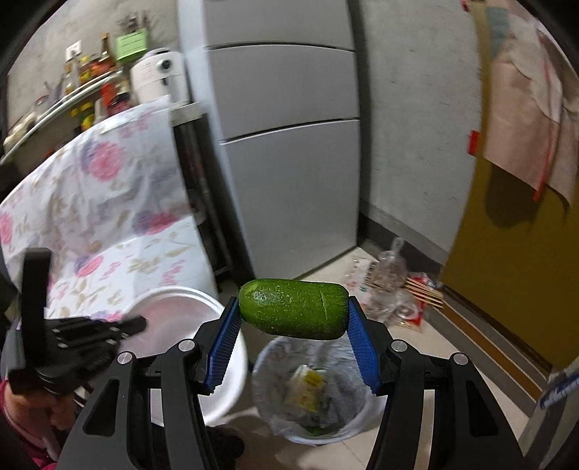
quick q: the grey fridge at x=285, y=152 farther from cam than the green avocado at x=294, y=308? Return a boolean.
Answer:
True
